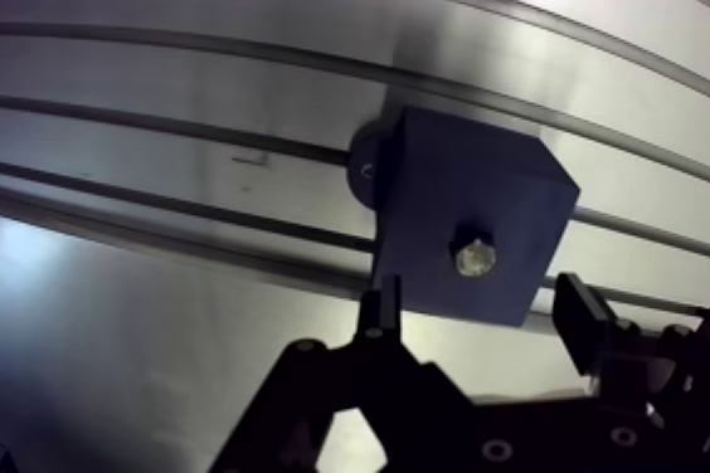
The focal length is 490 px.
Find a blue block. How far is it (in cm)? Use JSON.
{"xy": [468, 214], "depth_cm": 19.3}
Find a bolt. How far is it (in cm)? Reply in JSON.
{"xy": [475, 255], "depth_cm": 19.3}
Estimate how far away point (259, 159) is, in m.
0.257
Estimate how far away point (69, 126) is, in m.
0.244
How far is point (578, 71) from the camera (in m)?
0.229
